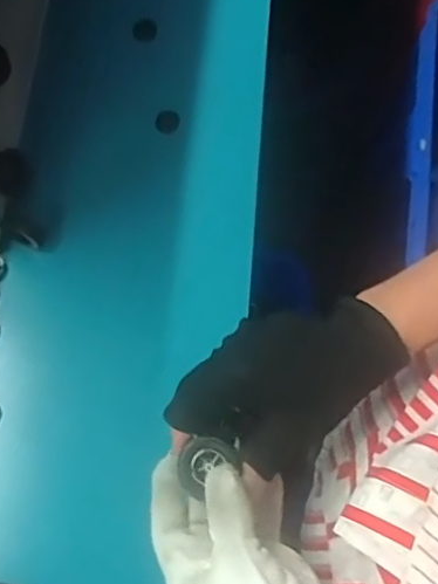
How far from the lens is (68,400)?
0.593m

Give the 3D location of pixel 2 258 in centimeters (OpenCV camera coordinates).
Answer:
(-19.4, -2.8, 59.8)

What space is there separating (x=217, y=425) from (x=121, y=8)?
1.500ft

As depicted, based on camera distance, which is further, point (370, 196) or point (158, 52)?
point (370, 196)

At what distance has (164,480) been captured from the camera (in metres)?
0.405

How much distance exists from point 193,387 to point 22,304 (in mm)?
259

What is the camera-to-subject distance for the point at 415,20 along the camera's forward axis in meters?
1.240

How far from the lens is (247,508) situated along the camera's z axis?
0.371m

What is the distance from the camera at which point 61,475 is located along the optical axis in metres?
0.566

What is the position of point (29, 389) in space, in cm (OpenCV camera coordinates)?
(-16.9, 8.7, 58.4)

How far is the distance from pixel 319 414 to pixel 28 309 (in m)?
0.314

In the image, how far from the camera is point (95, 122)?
2.107ft

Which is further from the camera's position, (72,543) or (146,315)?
(146,315)

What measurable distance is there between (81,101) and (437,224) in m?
0.631

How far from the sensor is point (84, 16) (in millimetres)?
674

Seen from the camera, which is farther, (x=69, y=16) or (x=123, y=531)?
(x=69, y=16)

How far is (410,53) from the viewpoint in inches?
49.07

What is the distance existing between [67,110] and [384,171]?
2.386ft

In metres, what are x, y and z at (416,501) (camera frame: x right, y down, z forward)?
(0.097, 0.106, 0.340)

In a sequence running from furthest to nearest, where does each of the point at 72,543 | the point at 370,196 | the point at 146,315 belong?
the point at 370,196, the point at 146,315, the point at 72,543

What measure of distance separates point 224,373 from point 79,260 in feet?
0.869

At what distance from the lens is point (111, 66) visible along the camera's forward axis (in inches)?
26.18

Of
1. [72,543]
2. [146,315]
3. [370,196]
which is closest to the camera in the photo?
[72,543]
